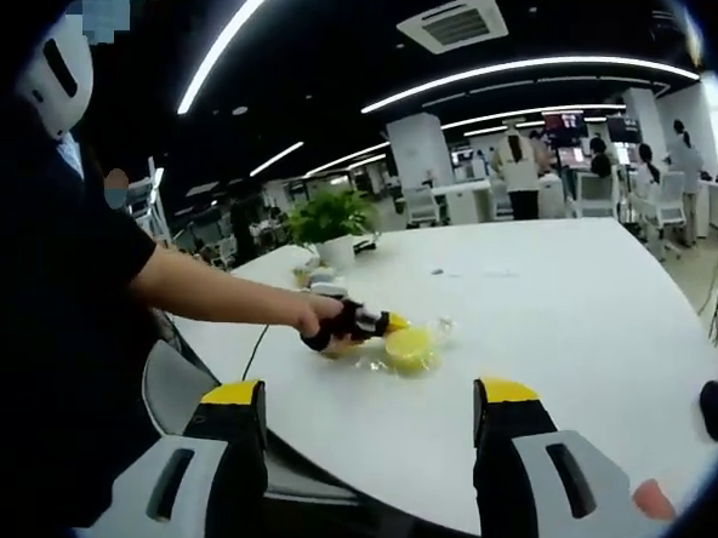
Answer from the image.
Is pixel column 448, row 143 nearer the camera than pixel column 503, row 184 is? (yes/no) no
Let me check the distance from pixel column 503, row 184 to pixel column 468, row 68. ~7 feet
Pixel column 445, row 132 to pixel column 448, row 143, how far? ~1 foot
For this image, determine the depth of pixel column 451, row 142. ~18 feet
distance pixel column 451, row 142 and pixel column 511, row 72 ~8 feet
